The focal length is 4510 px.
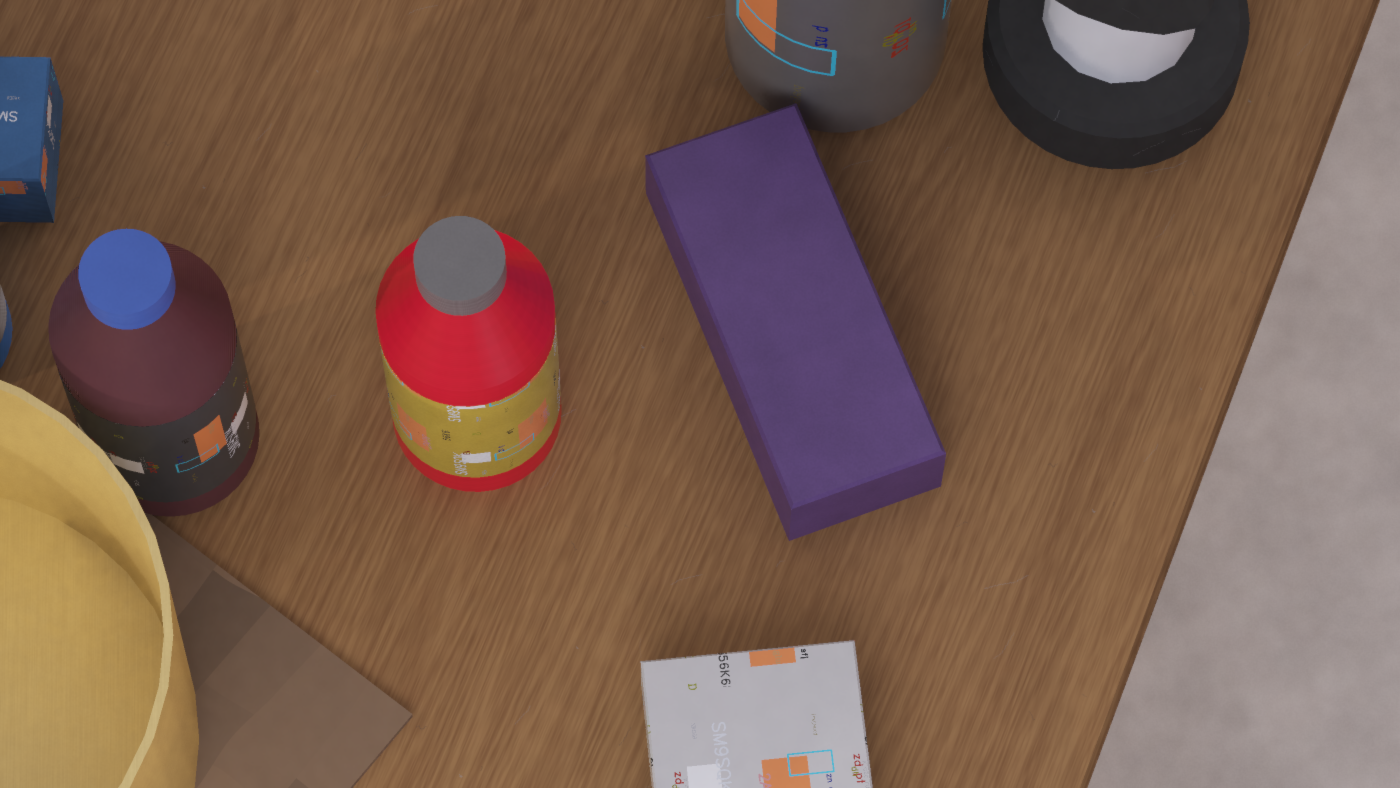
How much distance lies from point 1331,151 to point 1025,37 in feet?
2.578

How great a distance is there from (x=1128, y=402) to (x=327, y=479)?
0.936 ft

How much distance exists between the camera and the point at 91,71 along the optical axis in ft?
5.406

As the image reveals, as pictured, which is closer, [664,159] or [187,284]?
[187,284]

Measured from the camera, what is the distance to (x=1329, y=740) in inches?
88.77

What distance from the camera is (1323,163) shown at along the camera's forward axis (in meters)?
2.369

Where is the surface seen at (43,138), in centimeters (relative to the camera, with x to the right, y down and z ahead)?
(-23.2, -9.0, 159.4)

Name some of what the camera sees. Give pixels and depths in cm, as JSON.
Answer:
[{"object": "block", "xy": [794, 322], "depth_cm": 157.5}]

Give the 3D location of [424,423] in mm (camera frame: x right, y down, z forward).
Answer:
(-94, 10, 1537)

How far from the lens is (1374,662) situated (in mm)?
2270

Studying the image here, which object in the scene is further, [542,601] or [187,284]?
[542,601]

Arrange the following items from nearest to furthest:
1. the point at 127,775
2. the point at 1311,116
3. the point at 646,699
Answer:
1. the point at 127,775
2. the point at 646,699
3. the point at 1311,116

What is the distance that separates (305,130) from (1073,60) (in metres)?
0.279

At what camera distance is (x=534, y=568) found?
1.579 m

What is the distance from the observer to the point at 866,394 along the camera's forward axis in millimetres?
1565

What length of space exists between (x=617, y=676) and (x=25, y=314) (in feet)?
0.827

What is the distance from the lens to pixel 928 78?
1.630m

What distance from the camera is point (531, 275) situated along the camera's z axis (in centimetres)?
150.2
